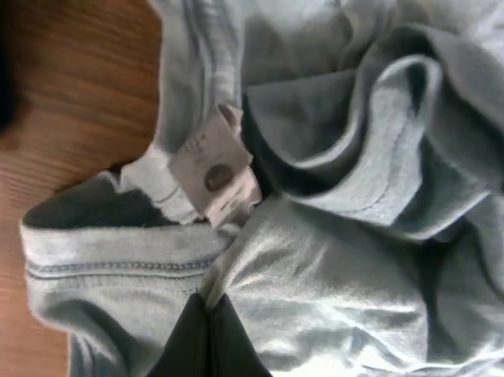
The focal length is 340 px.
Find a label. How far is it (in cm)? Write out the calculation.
Pixel: (213, 173)
Edges: (199, 130), (248, 209)
Apparent size = √((248 - 199)² + (209 - 130)²) = 93 px
Actual size ≈ 3.1 cm
Depth = focal length × actual size / apparent size = 340 × 3.1 / 93 = 11.3 cm
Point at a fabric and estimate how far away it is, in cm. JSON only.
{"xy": [376, 271], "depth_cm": 12.1}
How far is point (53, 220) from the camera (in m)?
0.113
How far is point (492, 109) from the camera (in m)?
0.108
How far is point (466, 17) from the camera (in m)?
0.111
